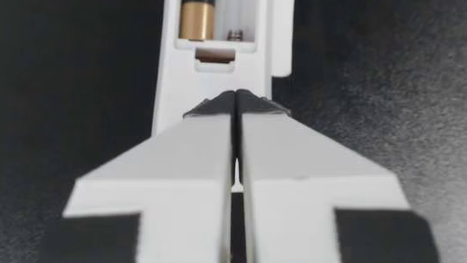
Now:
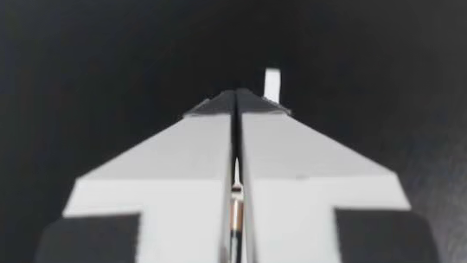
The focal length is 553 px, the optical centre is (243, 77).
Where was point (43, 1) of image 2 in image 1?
out of view
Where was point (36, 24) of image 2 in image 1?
out of view
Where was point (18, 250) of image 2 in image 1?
out of view
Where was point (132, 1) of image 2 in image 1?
out of view
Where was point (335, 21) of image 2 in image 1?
out of view
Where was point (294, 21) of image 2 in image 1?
out of view
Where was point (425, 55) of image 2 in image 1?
out of view
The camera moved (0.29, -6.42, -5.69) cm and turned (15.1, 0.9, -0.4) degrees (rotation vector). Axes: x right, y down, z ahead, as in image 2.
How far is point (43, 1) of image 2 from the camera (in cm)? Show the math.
Match in image 1: out of view, so can't triangulate
Depth by eye ≈ 35.8 cm
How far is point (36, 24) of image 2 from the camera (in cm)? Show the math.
Match in image 1: out of view, so can't triangulate
Depth by eye ≈ 35.1 cm
